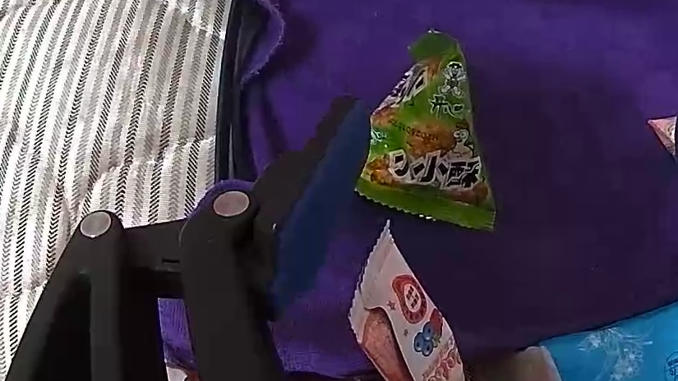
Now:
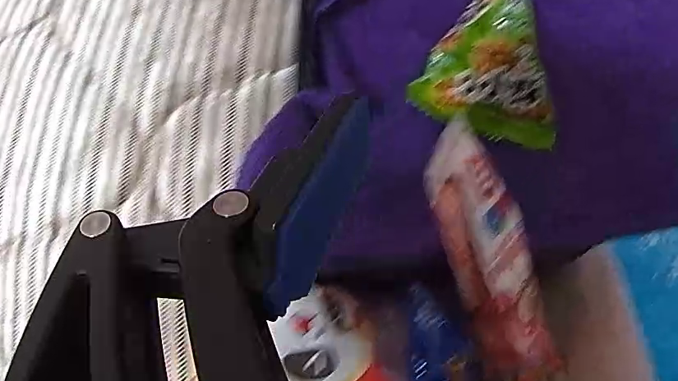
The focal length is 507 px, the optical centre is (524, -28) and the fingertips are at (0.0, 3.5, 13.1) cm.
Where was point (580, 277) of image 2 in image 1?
[518, 375]
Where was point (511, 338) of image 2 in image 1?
out of view
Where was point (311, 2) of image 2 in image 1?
[236, 67]
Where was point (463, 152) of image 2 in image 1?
[391, 272]
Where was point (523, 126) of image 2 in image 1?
[461, 206]
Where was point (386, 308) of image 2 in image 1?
out of view
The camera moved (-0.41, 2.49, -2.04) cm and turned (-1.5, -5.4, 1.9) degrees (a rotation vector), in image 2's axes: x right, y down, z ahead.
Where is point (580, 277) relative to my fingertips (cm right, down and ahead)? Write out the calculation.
In image 1: (518, 375)
Lens distortion: too large to triangulate
Depth by eye: about 16.1 cm
Right of the camera: about 2.1 cm
Down from the camera: about 11.2 cm
Offset = (right, down, depth) - fingertips = (2.1, 11.2, 16.1) - (0.0, 3.5, 13.1) = (2.1, 7.7, 3.0) cm
Between the fingers? no
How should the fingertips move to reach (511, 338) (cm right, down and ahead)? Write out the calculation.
In image 1: out of view, so can't triangulate
Depth by eye: about 12.9 cm
Right of the camera: about -0.4 cm
Down from the camera: about 11.5 cm
Offset = (right, down, depth) - fingertips = (-0.4, 11.5, 12.9) - (0.0, 3.5, 13.1) = (-0.4, 8.0, -0.2) cm
Between the fingers? no
